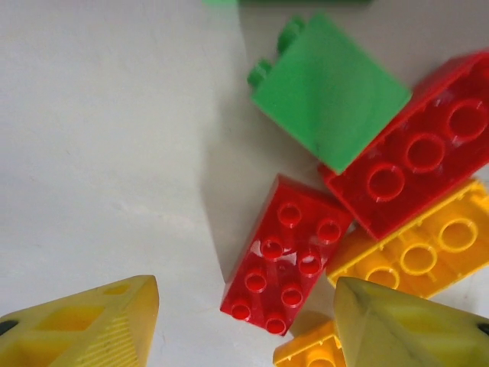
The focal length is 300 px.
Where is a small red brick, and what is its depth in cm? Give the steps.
Pixel: (283, 255)
Endpoints: (257, 325), (318, 190)
Size in the image = sqrt((318 - 257)^2 + (325 - 190)^2) = 148 px
True size ≈ 6.4 cm
Depth = focal length * true size / size in the image = 300 * 6.4 / 148 = 13.0 cm
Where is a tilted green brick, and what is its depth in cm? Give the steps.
Pixel: (333, 89)
Endpoints: (286, 131), (361, 48)
Size in the image = sqrt((361 - 286)^2 + (131 - 48)^2) = 112 px
True size ≈ 3.2 cm
Depth = focal length * true size / size in the image = 300 * 3.2 / 112 = 8.6 cm
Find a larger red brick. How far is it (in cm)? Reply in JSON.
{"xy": [427, 165], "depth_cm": 10.4}
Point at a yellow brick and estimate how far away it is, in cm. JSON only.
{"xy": [417, 255], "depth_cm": 11.5}
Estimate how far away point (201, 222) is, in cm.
14.1
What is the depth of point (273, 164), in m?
0.130
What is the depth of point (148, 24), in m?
0.119
